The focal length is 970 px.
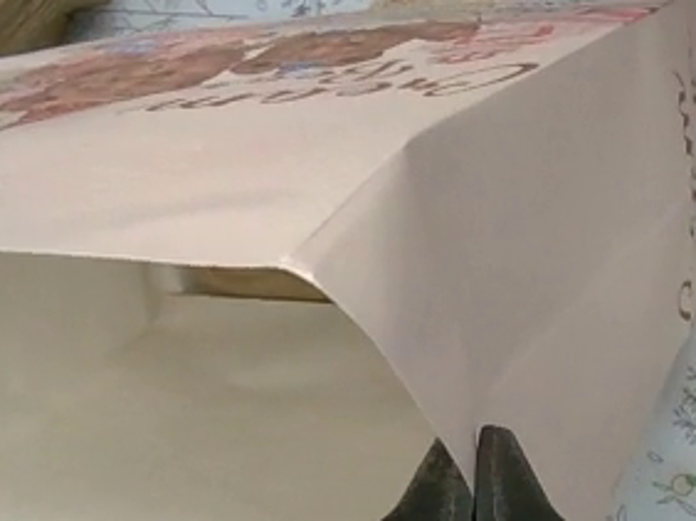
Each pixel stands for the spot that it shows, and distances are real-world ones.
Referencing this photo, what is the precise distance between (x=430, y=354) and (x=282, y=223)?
29 mm

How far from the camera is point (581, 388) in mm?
193

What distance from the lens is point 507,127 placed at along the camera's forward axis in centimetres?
17.0

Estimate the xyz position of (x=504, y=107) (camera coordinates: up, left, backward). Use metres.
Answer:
(0.027, -0.028, -0.169)

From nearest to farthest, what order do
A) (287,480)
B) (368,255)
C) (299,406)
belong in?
1. (368,255)
2. (287,480)
3. (299,406)

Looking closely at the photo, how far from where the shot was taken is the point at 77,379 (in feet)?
1.145

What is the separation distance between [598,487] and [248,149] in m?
0.101

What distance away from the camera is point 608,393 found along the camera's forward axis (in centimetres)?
20.9

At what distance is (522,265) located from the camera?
0.171 meters

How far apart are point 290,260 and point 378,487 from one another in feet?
0.611

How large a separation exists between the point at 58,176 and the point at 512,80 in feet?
0.261

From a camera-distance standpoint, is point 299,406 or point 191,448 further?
point 299,406

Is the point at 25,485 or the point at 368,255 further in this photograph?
the point at 25,485

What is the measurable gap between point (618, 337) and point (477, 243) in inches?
3.05

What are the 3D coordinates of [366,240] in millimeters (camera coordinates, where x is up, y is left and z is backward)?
(2, -3, -126)

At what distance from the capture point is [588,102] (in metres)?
0.206

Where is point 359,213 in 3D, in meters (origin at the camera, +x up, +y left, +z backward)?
(0.006, -0.002, -0.126)

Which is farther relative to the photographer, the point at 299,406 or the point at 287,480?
the point at 299,406

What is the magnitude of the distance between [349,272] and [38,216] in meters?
0.050

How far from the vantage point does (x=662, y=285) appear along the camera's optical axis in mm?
257

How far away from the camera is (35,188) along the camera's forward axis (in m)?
0.161

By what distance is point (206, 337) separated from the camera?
1.252 ft

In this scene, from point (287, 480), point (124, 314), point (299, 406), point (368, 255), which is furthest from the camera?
point (124, 314)
